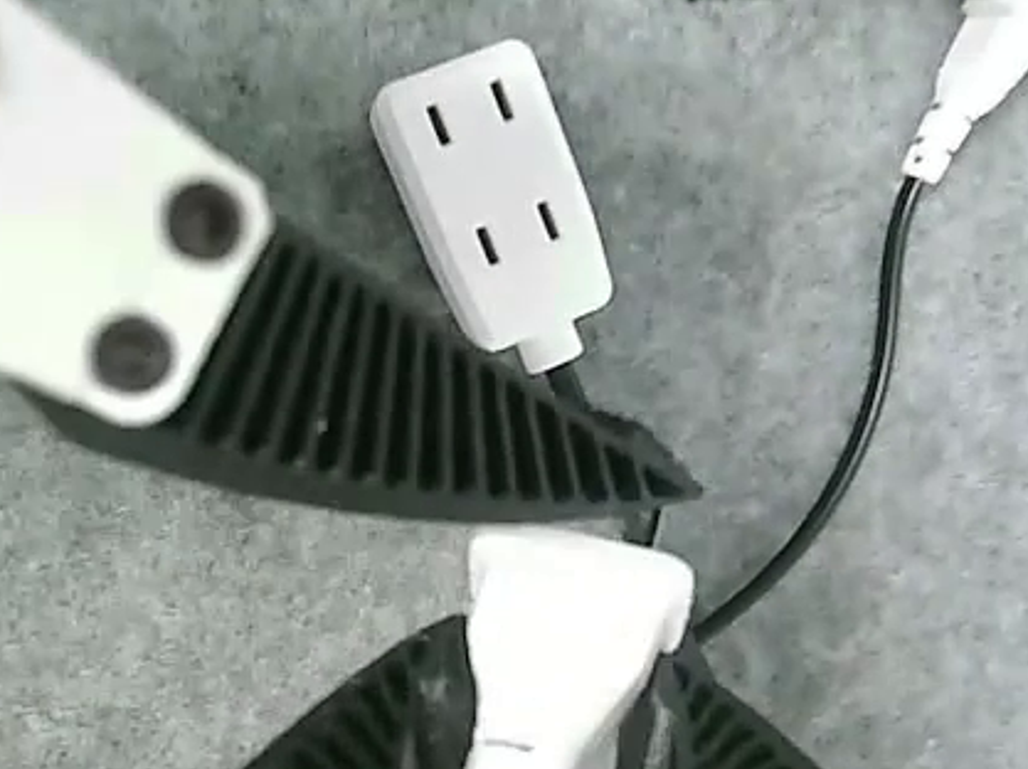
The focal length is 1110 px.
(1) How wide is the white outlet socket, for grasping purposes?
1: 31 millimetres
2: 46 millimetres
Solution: 1
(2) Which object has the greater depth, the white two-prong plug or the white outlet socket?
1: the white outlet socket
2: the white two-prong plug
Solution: 1
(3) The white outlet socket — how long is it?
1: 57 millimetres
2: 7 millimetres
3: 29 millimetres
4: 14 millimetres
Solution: 1
